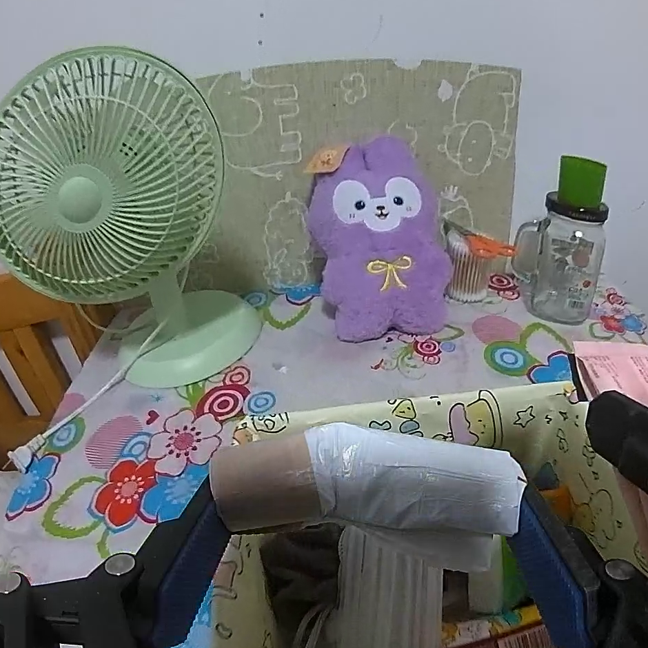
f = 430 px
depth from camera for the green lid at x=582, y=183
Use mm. Approximately 367 millimetres.
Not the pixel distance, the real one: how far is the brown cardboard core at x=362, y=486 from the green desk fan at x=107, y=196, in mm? Approximately 272 millimetres.
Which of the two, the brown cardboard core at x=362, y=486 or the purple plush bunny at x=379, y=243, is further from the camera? The purple plush bunny.
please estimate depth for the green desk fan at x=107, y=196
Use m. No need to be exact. Approximately 0.24 metres.
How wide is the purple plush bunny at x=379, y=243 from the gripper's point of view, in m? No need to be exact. Approximately 0.13 metres.
